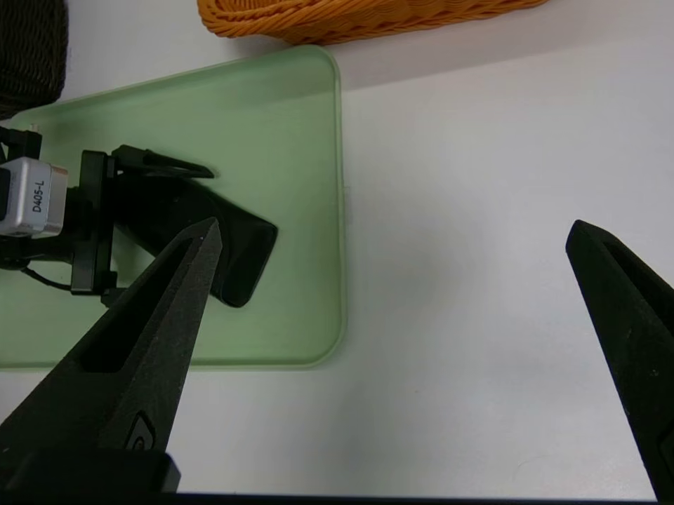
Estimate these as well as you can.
> Now determine: the spot at pixel (x=300, y=75) or the spot at pixel (x=569, y=55), which is farther from the camera?
The spot at pixel (x=300, y=75).
> Tell me the distance from the viewpoint to the spot at pixel (x=302, y=142). (in cm)
38.6 centimeters.
> Please verify whether the lens is less than 20 centimeters from the spot at pixel (x=219, y=424).
Nope.
> Compute the depth of the spot at pixel (x=282, y=177) in camera coordinates. (in cm)
38.6 centimeters.
> Say how much deeper the spot at pixel (x=229, y=132) sits than the spot at pixel (x=299, y=464). (in cm)
7.5 centimeters.
> The spot at pixel (x=302, y=142) from the spot at pixel (x=219, y=424), distance? (in cm)
24.0 centimeters.
